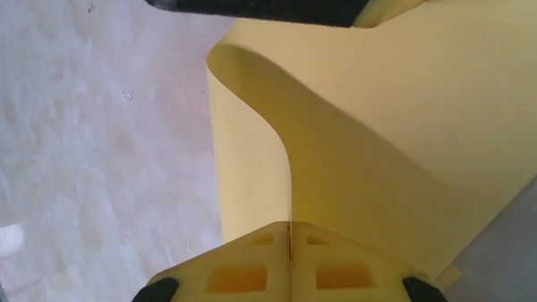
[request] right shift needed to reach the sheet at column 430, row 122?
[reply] Yes
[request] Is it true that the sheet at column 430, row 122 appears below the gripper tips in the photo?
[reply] No.
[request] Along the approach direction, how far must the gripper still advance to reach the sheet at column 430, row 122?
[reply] Still 12 mm.
